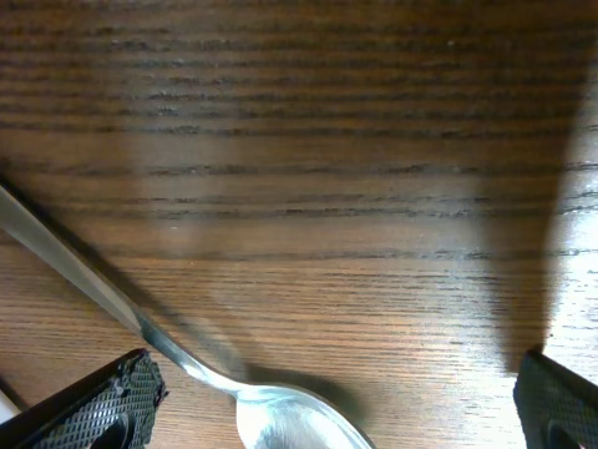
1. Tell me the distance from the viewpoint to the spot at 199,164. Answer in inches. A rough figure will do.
3 inches.
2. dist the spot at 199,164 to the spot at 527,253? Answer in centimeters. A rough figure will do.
6 centimeters.
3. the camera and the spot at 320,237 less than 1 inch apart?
No.
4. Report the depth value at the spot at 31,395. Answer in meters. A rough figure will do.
0.14 meters.
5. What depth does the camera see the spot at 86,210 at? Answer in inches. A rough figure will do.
3 inches.
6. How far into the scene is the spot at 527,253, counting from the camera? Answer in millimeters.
71 millimeters.
